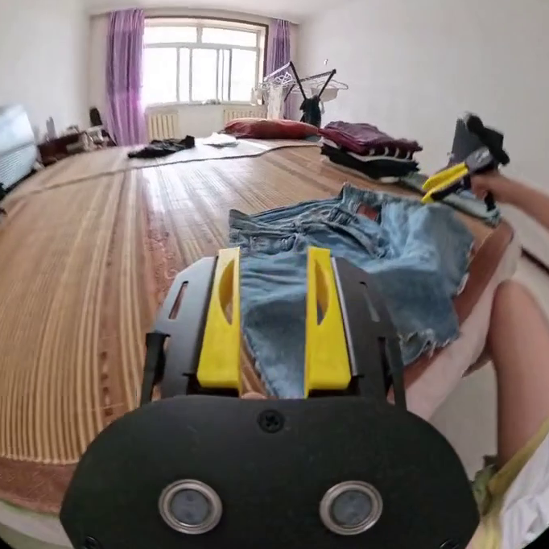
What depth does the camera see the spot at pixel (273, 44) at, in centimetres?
347.9 cm
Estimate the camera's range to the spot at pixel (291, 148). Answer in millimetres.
1276 mm
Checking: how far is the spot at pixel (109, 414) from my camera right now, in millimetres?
211 mm
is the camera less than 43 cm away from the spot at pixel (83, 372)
Yes
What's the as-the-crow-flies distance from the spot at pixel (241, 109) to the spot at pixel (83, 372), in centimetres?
555.7 cm
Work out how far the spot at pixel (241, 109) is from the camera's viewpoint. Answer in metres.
4.224 m
